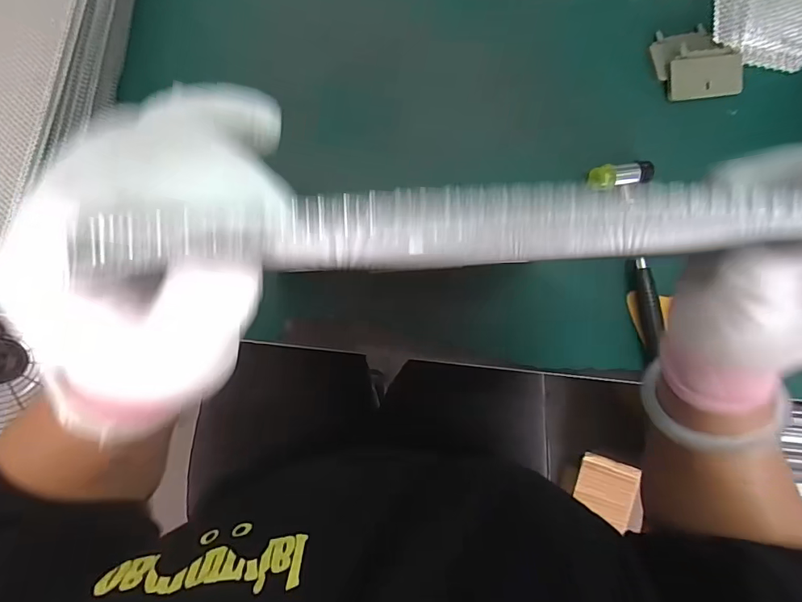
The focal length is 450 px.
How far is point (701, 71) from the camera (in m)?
0.490
